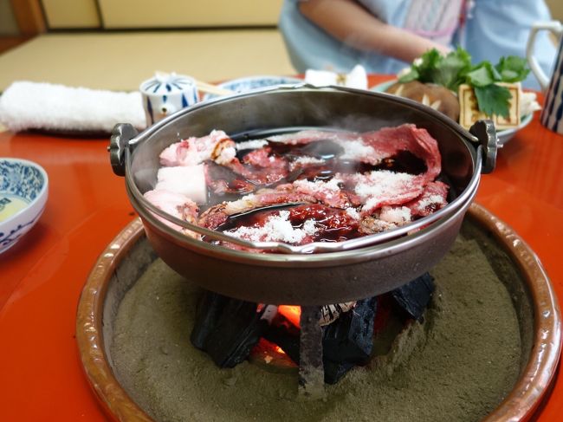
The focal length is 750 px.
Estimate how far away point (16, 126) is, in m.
0.874
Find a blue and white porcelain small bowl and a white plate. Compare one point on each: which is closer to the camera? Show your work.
Blue and white porcelain small bowl: pixel (255, 83), depth ≈ 93.0 cm
White plate: pixel (500, 133), depth ≈ 78.4 cm
Depths: 78.4 < 93.0
Closer: white plate
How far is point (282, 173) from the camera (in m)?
0.661
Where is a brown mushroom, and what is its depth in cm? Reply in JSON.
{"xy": [429, 96], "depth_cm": 82.0}
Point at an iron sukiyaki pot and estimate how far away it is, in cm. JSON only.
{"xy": [302, 190], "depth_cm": 62.6}
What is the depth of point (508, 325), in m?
0.634
